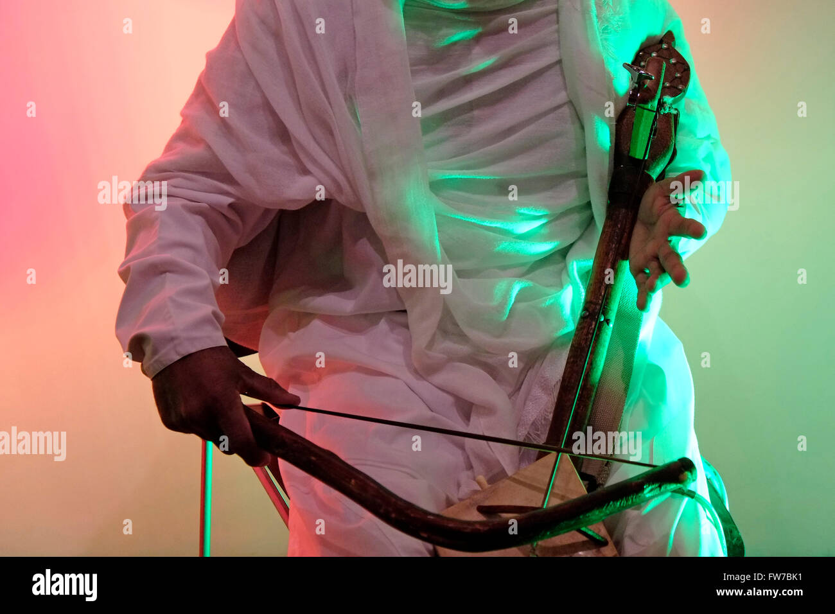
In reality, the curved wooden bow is 3 cm wide.
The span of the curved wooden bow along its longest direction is 47 cm.
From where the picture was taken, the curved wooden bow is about 120 cm away.
